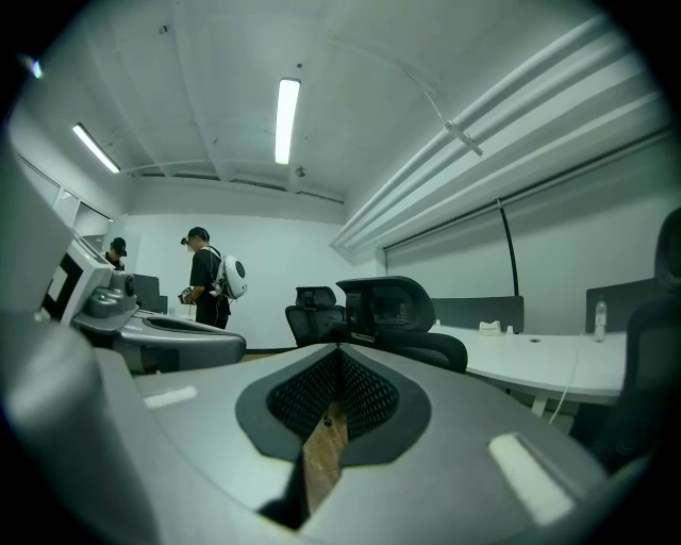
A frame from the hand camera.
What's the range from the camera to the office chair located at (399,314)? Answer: The range from the camera to the office chair located at (399,314) is 0.419 meters.
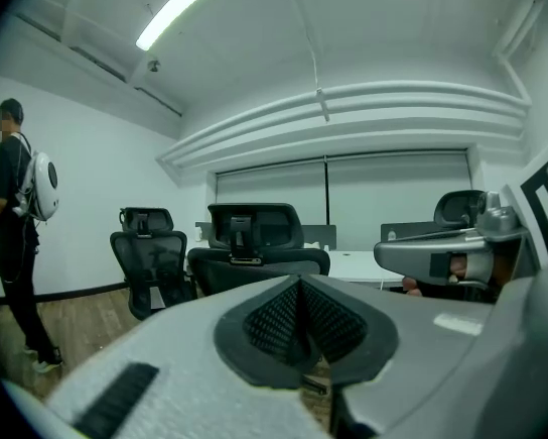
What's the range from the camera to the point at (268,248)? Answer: The range from the camera to the point at (268,248) is 0.459 meters.
